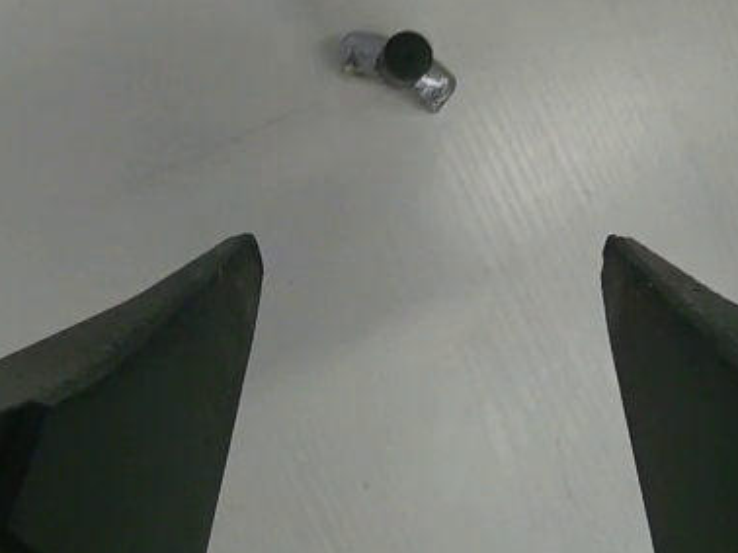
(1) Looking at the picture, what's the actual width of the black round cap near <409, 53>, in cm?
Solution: 1.5 cm
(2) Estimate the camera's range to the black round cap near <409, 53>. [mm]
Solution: 231 mm
